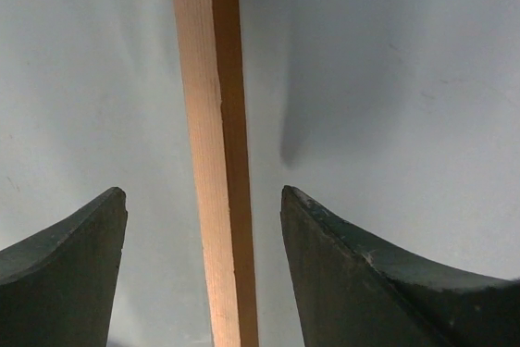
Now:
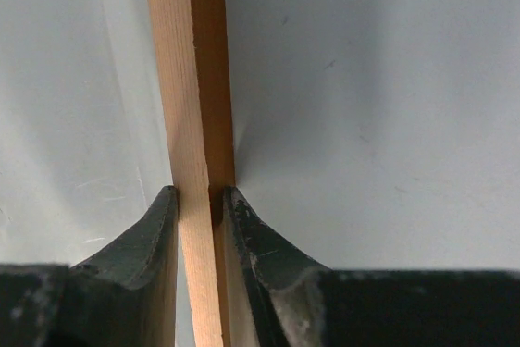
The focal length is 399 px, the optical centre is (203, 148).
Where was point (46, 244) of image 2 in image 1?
[58, 216]
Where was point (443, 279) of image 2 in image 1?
on the gripper
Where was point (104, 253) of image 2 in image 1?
on the gripper
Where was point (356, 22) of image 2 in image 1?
out of view
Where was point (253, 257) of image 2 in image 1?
on the gripper
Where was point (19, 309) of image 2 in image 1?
on the gripper
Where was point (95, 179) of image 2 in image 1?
[114, 137]
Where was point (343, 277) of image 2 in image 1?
on the gripper
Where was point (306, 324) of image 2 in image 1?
on the gripper
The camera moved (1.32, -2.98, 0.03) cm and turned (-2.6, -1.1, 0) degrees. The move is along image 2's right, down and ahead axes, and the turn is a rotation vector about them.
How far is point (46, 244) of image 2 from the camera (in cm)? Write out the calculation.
Same point in image 1: (58, 216)
Lens distortion: small
Without the rotation = (58, 216) rotated by (2.6, 1.1, 0) degrees = (68, 197)
Disparity in y = 197 - 244 = -47 px
Pixels from centre = 197 - 148 = 49 px
Depth = (focal length × move down - pixels from centre × move ahead) / disparity = (399 × (-2.98) - 49 × 0.03) / (-47) = (-1189.02 - 1.47) / (-47) = -1190.49 / (-47) = 25.3 cm
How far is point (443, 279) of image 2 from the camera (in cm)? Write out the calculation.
Same point in image 1: it moves with the camera, so can't triangulate
Estimated depth ≈ 3.4 cm
